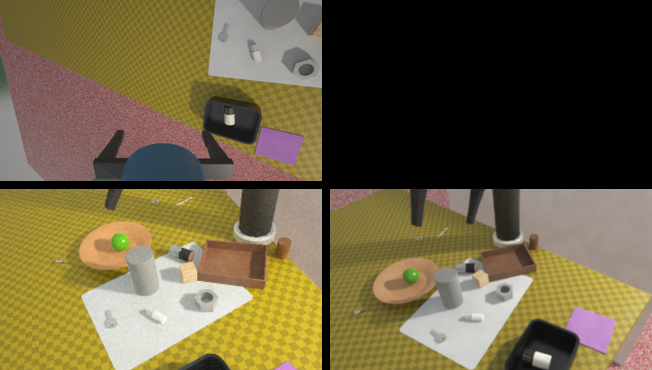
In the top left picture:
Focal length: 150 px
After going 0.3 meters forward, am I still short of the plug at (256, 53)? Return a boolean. false
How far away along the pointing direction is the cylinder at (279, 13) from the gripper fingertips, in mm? 151 millimeters
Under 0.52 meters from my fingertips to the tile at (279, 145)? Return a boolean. true
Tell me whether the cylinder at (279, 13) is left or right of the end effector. right
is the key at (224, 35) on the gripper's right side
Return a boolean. true
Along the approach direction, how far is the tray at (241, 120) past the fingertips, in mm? 225 millimeters
